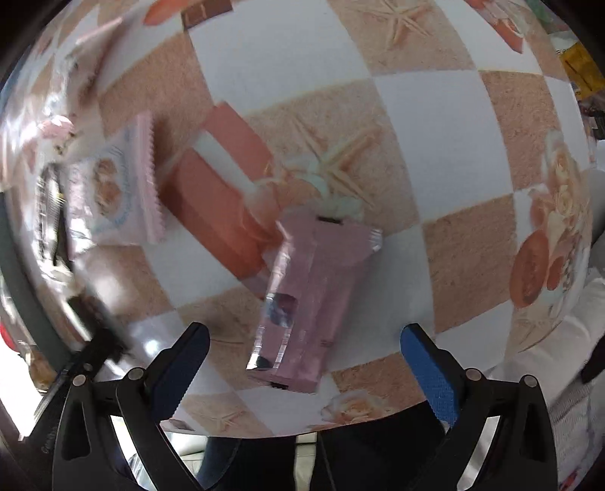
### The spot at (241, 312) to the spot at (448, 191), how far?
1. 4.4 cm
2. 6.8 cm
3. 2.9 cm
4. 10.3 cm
4.

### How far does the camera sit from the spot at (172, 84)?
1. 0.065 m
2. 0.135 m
1.

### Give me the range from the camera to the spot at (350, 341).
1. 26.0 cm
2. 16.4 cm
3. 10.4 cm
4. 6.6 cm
3.

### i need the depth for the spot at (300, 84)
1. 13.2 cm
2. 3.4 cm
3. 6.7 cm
3.

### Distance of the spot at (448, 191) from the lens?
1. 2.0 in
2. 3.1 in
2.

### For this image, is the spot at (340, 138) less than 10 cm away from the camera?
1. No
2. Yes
2.

